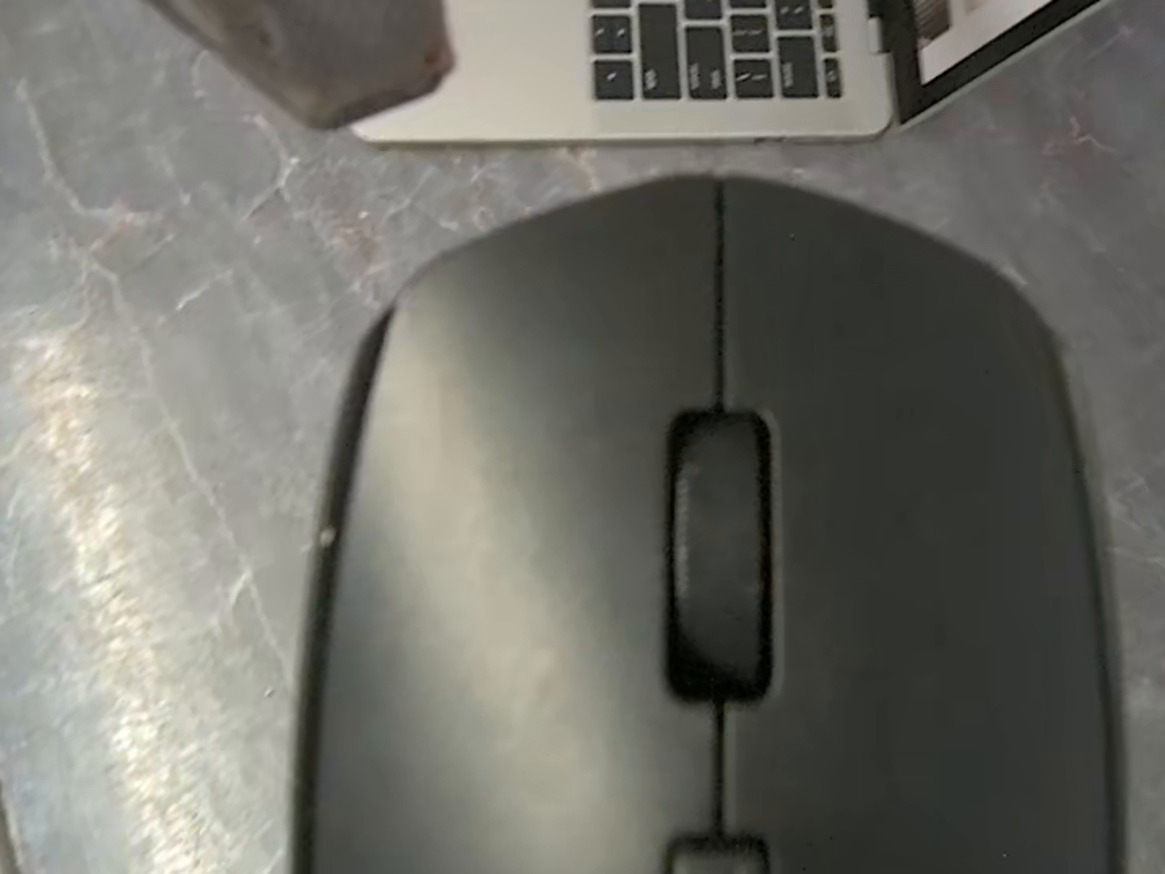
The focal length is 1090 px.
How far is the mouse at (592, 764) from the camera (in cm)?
7.3
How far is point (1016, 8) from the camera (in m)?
0.385
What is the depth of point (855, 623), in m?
0.075
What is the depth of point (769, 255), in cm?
7.9
